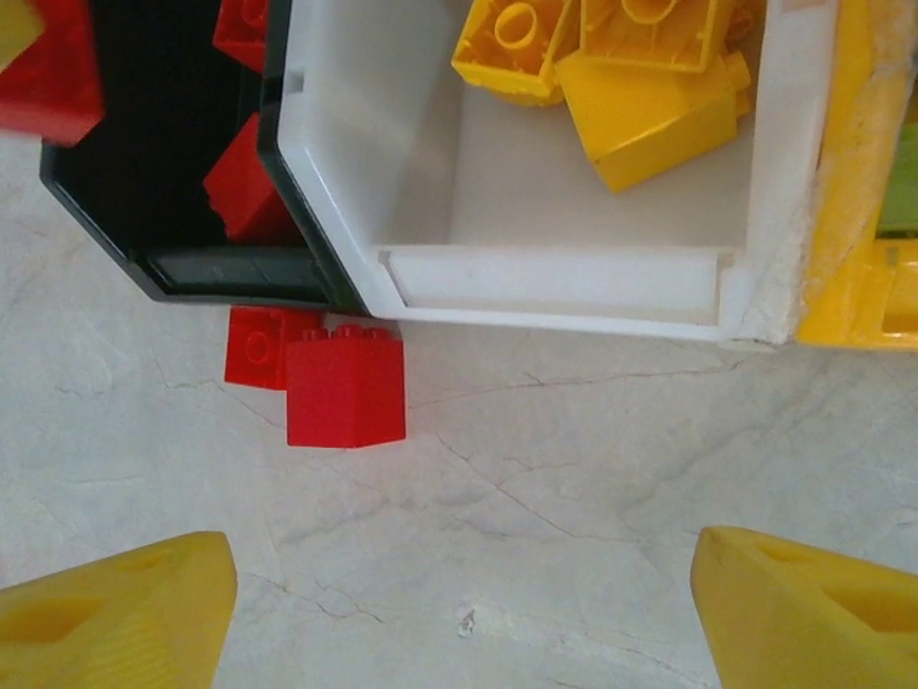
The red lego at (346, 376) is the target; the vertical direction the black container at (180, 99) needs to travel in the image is down.
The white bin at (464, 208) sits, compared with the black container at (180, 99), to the right in the photo.
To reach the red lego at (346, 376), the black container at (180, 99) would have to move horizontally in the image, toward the right.
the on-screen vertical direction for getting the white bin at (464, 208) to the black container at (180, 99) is up
